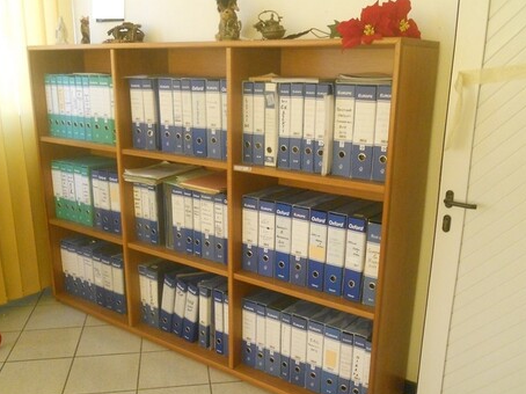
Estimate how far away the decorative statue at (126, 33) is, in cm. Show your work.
Edges: (106, 32), (144, 32)
Real size ≈ 19.3 cm
Size in the image = 144 − 106 = 38 px
Focal length ≈ 540 px
Depth = focal length × real size ÷ size in the image = 540 × 19.3 ÷ 38 = 274.3 cm
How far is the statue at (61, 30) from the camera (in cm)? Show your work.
Edges: (60, 16), (62, 44)
Real size ≈ 15.5 cm
Size in the image = √((62 − 60)² + (44 − 16)²) = 28 px
Depth = focal length × real size ÷ size in the image = 540 × 15.5 ÷ 28 = 298.9 cm
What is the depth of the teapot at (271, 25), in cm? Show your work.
Edges: (253, 26), (284, 26)
Real size ≈ 13.0 cm
Size in the image = 284 − 253 = 31 px
Depth = focal length × real size ÷ size in the image = 540 × 13.0 ÷ 31 = 226.5 cm
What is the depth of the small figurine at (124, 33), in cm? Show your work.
Edges: (106, 33), (144, 33)
Real size ≈ 19.4 cm
Size in the image = 144 − 106 = 38 px
Depth = focal length × real size ÷ size in the image = 540 × 19.4 ÷ 38 = 275.7 cm
